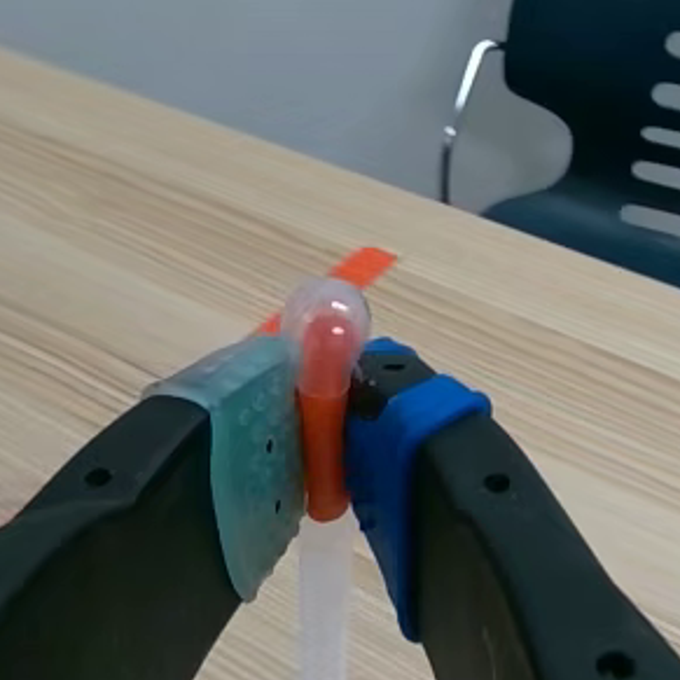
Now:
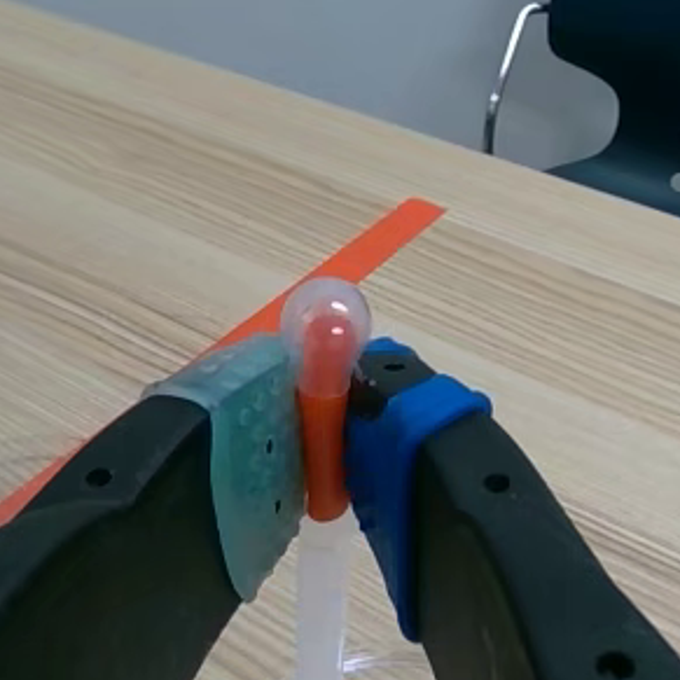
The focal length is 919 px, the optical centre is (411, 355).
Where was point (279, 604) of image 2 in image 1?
[235, 645]
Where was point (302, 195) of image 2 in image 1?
[262, 242]
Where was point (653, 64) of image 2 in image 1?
[603, 101]
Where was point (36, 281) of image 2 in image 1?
[4, 327]
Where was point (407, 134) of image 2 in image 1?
[363, 181]
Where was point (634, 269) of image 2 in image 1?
[575, 319]
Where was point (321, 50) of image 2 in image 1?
[281, 80]
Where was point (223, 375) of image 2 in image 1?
on the gripper
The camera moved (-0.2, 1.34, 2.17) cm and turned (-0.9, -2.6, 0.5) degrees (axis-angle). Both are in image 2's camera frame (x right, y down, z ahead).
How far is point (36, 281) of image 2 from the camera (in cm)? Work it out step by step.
Match in image 1: (4, 327)
Lens distortion: small
Without the rotation = (4, 327) rotated by (0.9, 2.6, -0.5) degrees = (52, 317)
Shift in y = 317 − 281 = 36 px
Pixels from centre = 317 − 355 = -38 px
Depth = (focal length × move down − pixels from centre × move ahead) ÷ shift = (919 × 1.34 − (-38) × 2.17) ÷ 36 = (1231.46 − (-82.46)) ÷ 36 = 1313.92 ÷ 36 = 36.5 cm
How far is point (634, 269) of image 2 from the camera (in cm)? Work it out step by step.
Match in image 1: (575, 319)
Lens distortion: small
Without the rotation = (575, 319) rotated by (0.9, 2.6, -0.5) degrees = (618, 303)
Shift in y = 303 − 269 = 34 px
Pixels from centre = 303 − 355 = -52 px
Depth = (focal length × move down − pixels from centre × move ahead) ÷ shift = (919 × 1.34 − (-52) × 2.17) ÷ 34 = (1231.46 − (-112.84)) ÷ 34 = 1344.3 ÷ 34 = 39.5 cm
